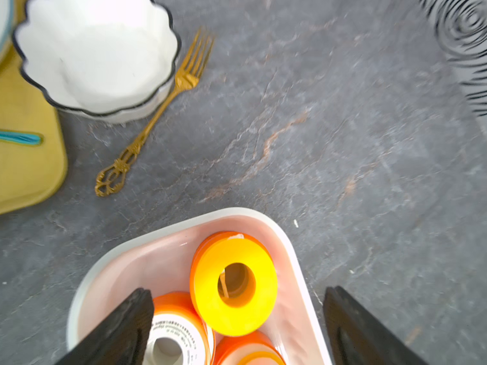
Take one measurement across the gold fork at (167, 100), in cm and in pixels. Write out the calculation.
True span ≈ 21.6 cm
Edge pixels: (100, 196), (211, 38)
Span in the image = √((211 - 100)² + (196 - 38)²) = 193 px
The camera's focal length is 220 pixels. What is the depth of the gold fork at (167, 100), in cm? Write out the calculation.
Depth = focal length · true span / span in the image = 220 · 21.6 / 193 = 24.6 cm
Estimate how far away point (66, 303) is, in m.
0.194
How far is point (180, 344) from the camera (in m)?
0.161
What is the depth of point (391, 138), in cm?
29.5
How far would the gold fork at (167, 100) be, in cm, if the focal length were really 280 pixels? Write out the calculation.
Depth = focal length · true span / span in the image = 280 · 21.6 / 193 = 31.3 cm
